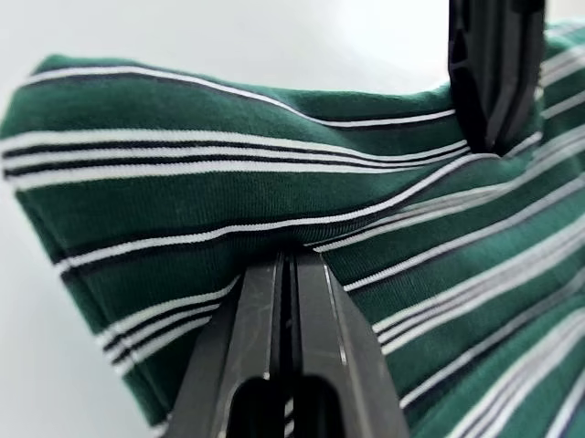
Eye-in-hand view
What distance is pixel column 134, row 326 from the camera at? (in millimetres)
76
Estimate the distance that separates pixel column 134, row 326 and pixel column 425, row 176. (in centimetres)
11.6
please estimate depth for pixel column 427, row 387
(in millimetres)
98
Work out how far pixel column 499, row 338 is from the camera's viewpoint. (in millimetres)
112
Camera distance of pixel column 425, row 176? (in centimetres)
11.4
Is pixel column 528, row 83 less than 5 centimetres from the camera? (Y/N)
N
